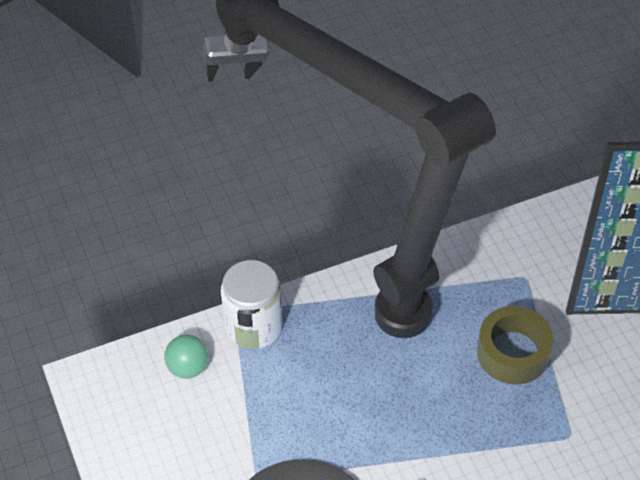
Camera-to-point (263,294) range? 6.7 ft.
How much distance separates the camera from the ball at (186,356)? 6.8 ft.
Distance from camera to the jar at (252,304): does it exceed 5 ft? Yep.
What's the depth to point (486,357)? 6.8 ft.
How far back from the lens is point (233,327)? 6.9 ft.
How far back from the lens is point (607,161)? 5.8 ft.
